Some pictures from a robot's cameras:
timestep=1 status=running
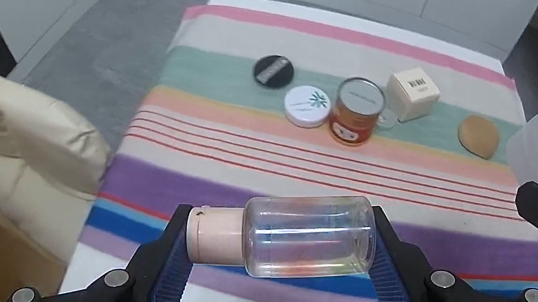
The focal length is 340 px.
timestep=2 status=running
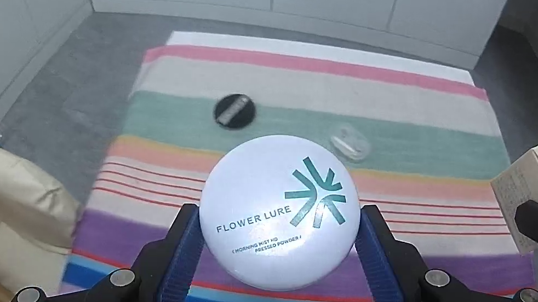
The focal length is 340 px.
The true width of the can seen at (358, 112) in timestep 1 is 5.2 cm.
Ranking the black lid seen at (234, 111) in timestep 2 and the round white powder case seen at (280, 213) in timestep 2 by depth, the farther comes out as the black lid.
